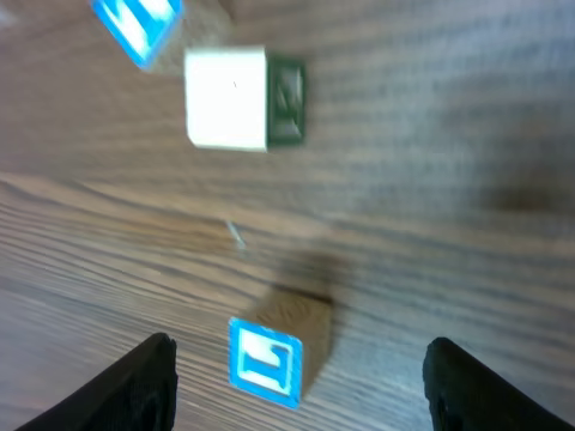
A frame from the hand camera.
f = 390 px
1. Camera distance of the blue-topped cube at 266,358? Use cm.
14
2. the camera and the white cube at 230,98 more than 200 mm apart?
no
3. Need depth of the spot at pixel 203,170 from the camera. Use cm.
17
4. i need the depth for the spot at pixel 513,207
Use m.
0.12
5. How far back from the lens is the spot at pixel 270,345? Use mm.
140
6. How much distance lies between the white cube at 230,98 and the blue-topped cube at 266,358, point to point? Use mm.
92
